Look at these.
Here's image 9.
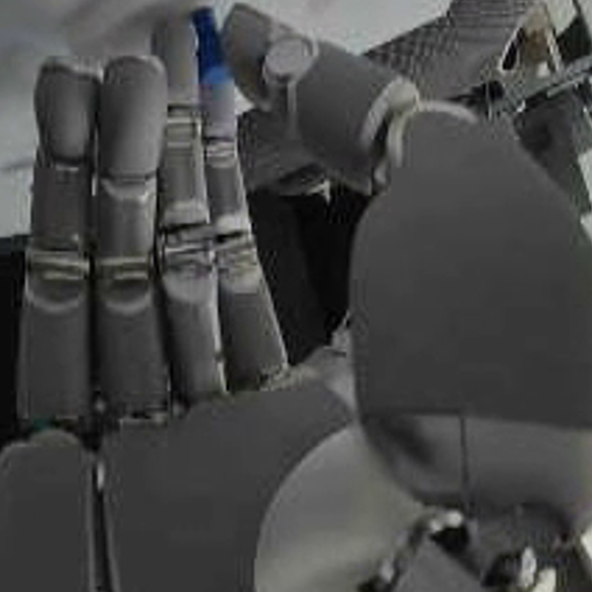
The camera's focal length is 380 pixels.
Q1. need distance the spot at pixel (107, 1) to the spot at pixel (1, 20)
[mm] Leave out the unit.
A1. 33

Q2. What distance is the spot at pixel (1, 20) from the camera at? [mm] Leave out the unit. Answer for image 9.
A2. 74

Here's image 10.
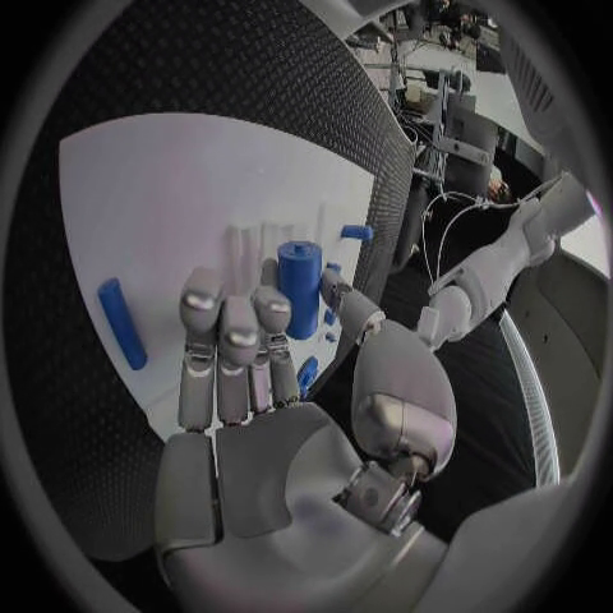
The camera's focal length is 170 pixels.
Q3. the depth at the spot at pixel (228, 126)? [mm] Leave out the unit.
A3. 90

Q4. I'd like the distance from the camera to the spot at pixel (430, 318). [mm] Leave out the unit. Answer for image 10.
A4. 270

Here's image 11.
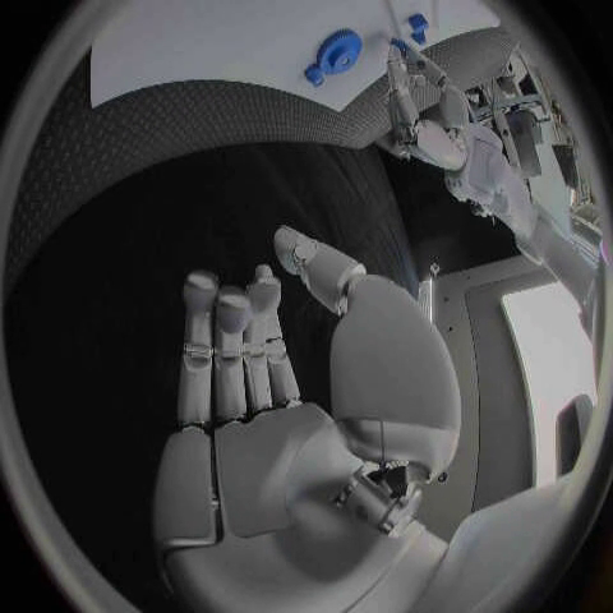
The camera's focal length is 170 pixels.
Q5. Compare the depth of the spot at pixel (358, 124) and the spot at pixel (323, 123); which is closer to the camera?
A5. spot at pixel (323, 123)

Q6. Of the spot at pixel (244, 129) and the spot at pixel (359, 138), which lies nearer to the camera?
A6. spot at pixel (244, 129)

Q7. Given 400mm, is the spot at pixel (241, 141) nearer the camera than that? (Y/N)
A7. Y

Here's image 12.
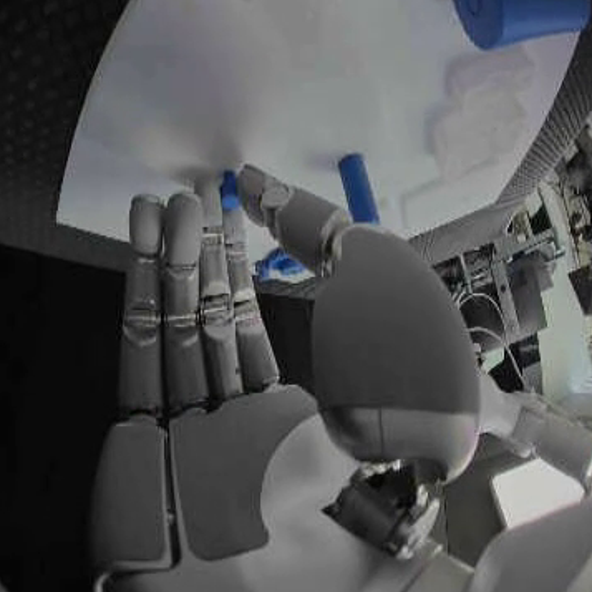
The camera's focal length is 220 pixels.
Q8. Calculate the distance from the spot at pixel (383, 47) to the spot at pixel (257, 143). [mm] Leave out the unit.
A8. 76

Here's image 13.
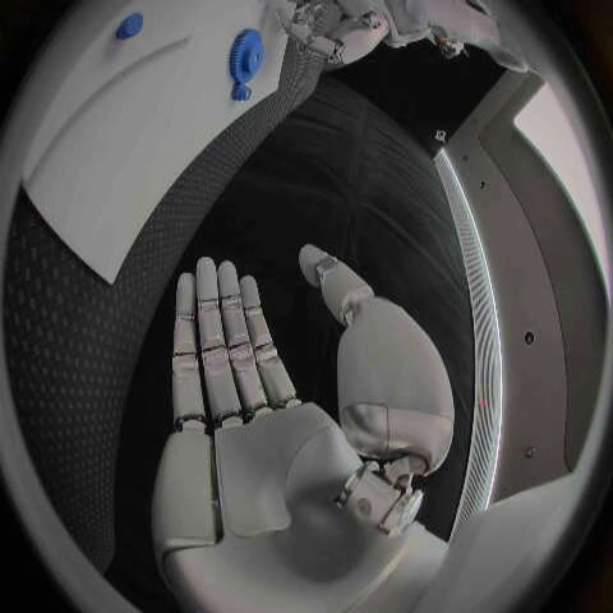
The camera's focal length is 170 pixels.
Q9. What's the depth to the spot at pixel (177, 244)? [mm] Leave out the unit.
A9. 203

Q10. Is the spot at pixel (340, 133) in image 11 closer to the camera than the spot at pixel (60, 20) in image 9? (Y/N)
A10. N

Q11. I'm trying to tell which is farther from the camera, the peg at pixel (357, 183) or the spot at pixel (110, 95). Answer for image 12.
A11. peg at pixel (357, 183)

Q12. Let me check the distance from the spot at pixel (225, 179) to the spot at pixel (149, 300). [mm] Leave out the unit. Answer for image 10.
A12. 88

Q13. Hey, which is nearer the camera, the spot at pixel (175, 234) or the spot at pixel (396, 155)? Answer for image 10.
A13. spot at pixel (175, 234)

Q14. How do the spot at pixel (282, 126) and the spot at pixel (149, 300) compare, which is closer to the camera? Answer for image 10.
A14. spot at pixel (149, 300)

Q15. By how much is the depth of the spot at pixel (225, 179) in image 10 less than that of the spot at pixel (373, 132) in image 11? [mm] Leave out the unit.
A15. 367

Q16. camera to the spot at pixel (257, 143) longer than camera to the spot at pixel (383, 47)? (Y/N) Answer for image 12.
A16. Y

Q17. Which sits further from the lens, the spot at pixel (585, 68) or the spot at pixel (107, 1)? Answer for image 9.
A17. spot at pixel (585, 68)

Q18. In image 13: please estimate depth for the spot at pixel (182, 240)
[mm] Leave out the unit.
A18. 209

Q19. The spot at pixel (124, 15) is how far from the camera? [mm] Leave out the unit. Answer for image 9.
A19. 92

